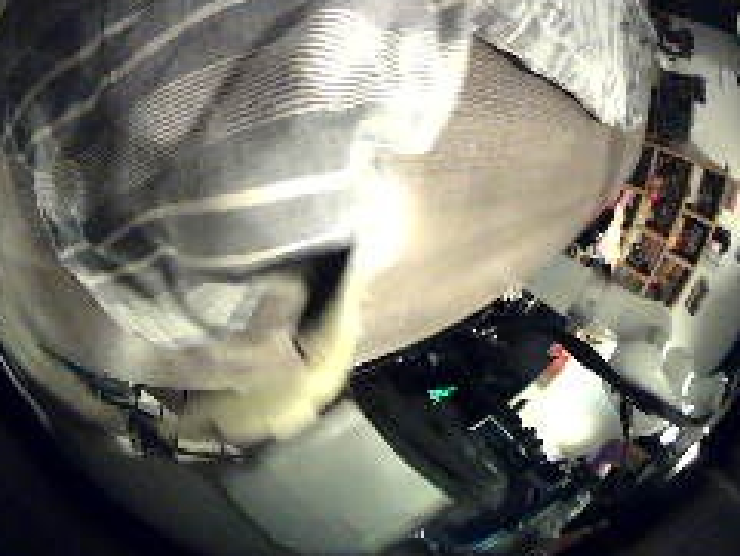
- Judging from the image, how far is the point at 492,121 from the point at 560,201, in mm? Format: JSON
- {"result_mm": 141}
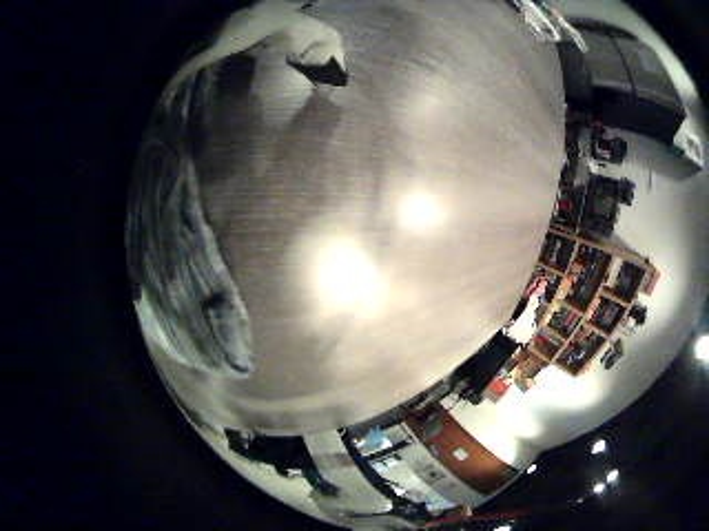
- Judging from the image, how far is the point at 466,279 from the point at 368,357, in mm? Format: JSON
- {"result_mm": 129}
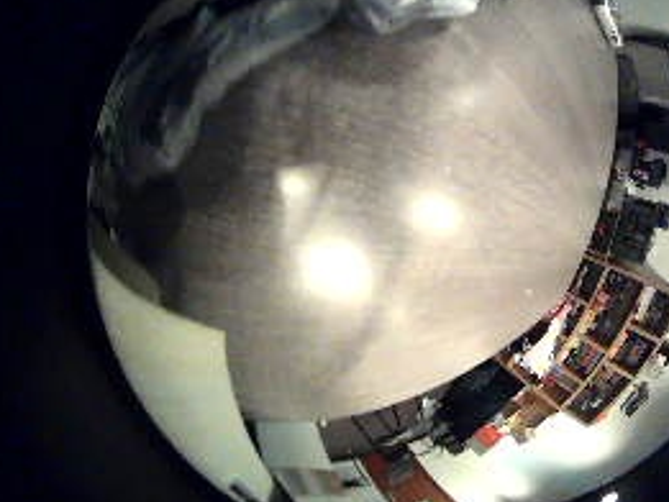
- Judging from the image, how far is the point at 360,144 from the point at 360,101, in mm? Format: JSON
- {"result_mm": 18}
